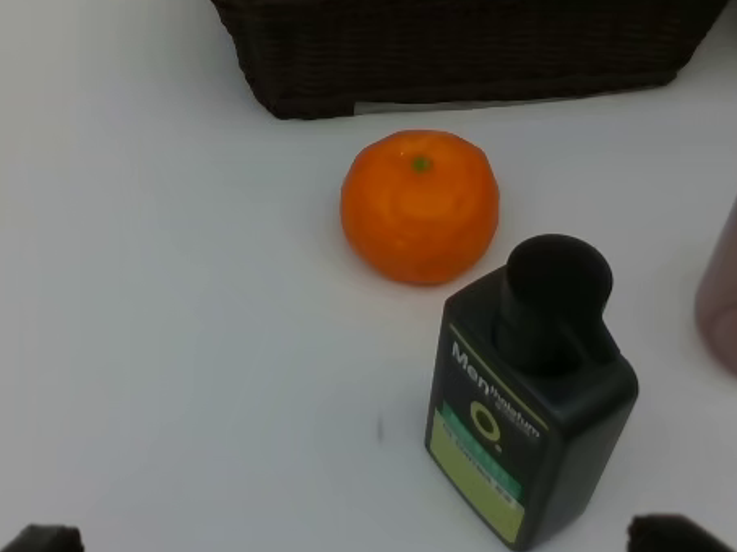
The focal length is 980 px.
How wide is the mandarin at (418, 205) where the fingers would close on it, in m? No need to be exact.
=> 0.07m.
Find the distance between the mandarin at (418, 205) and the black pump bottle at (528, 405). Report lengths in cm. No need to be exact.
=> 14cm.
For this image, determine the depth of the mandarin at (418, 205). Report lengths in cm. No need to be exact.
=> 44cm.
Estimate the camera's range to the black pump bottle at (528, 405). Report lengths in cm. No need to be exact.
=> 32cm.
